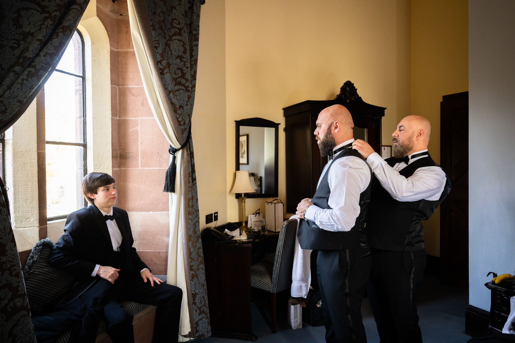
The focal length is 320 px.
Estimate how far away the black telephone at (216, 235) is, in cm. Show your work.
Edge pixels: (204, 229), (230, 240)
Actual size across the line of sight ≈ 26.8 cm
Size in pixels = √((230 − 204)² + (240 − 229)²) = 28 px
Distance = focal length × actual size ÷ size in pixels = 320 × 26.8 ÷ 28 = 306.3 cm
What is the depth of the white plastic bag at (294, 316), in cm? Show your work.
Edge pixels: (294, 298), (294, 329)
Actual size across the line of sight ≈ 29.5 cm
Size in pixels = 329 − 298 = 31 px
Distance = focal length × actual size ÷ size in pixels = 320 × 29.5 ÷ 31 = 304.5 cm
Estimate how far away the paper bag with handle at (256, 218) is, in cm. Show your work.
Edge pixels: (258, 208), (258, 229)
Actual size across the line of sight ≈ 24.5 cm
Size in pixels = 229 − 208 = 21 px
Distance = focal length × actual size ÷ size in pixels = 320 × 24.5 ÷ 21 = 373.3 cm
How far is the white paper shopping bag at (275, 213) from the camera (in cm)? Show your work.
Edge pixels: (275, 198), (274, 232)
Actual size across the line of sight ≈ 38.6 cm
Size in pixels = √((275 − 274)² + (232 − 198)²) = 34 px
Distance = focal length × actual size ÷ size in pixels = 320 × 38.6 ÷ 34 = 363.3 cm
